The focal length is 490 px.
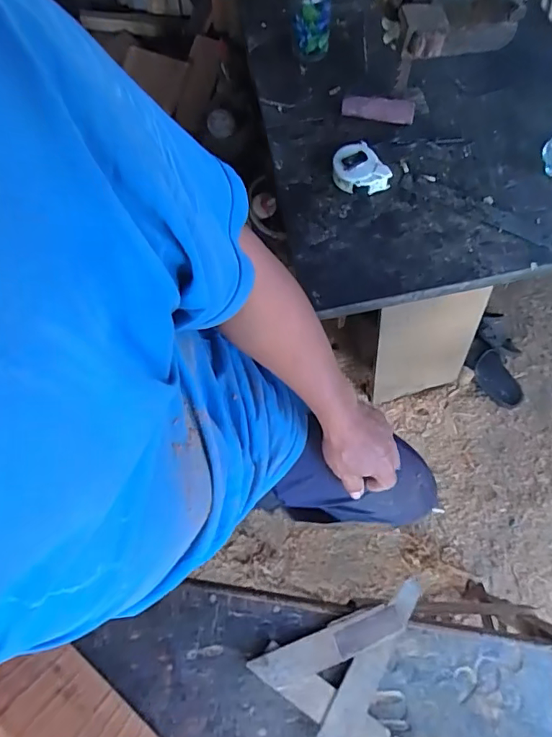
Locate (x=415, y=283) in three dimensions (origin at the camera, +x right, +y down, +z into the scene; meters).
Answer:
(0.175, -0.110, 0.594)

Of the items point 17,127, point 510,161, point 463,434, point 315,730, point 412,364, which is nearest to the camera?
point 17,127

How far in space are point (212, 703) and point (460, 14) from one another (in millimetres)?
1040

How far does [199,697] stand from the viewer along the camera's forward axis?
2.781ft

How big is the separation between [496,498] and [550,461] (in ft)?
0.612

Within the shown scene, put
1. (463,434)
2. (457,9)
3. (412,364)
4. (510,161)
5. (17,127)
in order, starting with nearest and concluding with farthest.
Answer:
1. (17,127)
2. (457,9)
3. (510,161)
4. (412,364)
5. (463,434)

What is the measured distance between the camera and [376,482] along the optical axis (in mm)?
619

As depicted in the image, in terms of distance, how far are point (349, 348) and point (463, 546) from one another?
59.6 cm

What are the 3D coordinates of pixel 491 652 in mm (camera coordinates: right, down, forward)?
(351, 447, 845)

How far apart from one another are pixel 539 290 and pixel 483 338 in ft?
1.043

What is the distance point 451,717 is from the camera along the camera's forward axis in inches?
32.44

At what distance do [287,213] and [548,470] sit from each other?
3.746 ft

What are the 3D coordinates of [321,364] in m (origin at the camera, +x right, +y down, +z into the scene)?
(0.045, -0.007, 0.469)

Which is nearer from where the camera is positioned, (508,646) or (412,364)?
(508,646)

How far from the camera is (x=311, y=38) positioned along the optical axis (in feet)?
2.251

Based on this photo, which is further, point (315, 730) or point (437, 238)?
point (315, 730)

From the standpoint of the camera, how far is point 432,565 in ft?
4.353

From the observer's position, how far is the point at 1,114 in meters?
0.141

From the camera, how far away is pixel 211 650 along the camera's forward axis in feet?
2.833

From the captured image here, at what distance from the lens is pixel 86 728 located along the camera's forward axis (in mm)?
722

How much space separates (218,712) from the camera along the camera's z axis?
0.841 metres

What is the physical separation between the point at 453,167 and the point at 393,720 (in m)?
0.832

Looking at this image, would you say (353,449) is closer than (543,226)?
Yes
